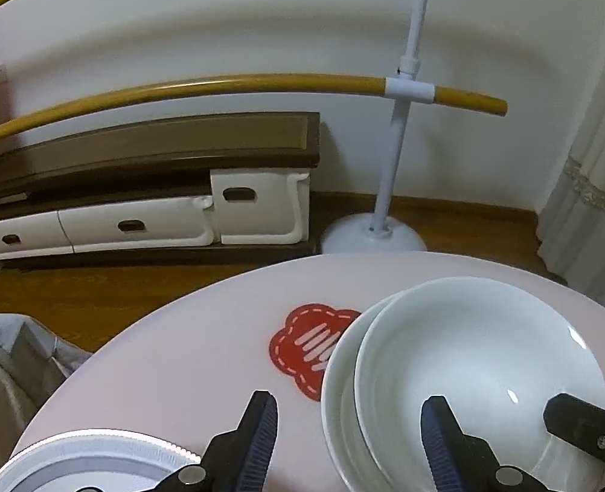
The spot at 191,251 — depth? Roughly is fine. 1168 mm.
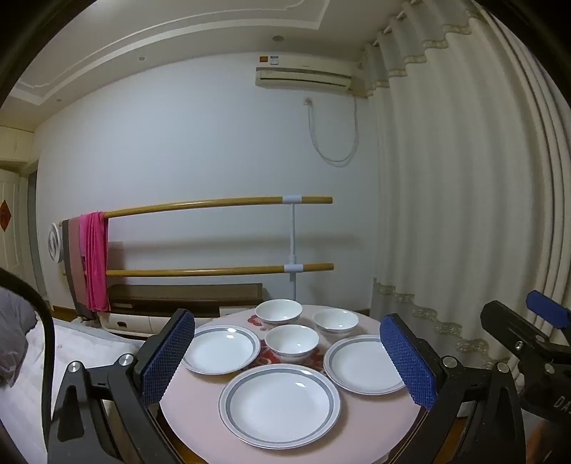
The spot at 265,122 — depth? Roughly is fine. 1656 mm.
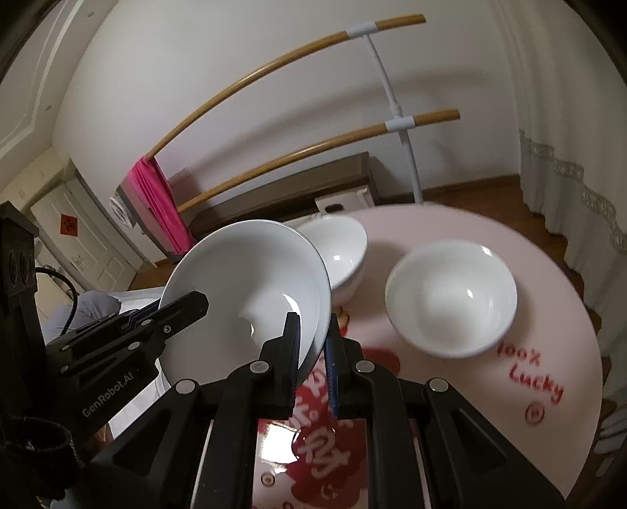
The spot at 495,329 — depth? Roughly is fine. 137 mm.
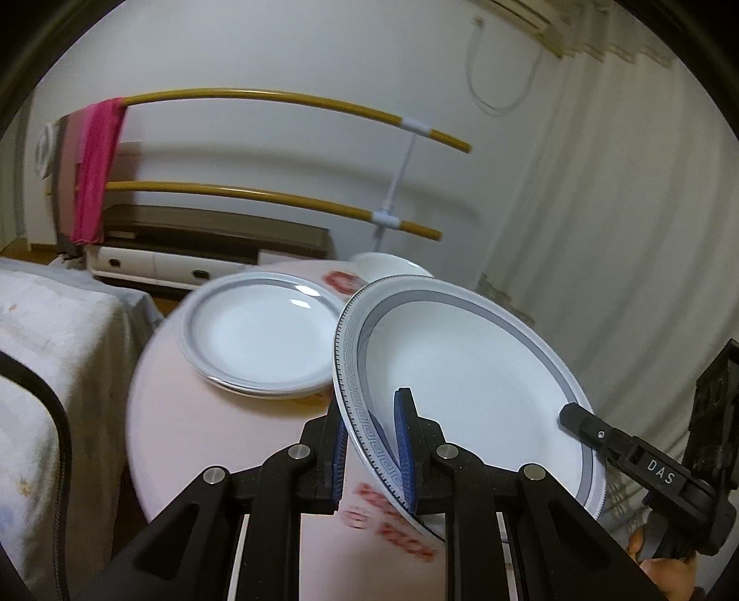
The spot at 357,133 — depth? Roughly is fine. 1267 mm.
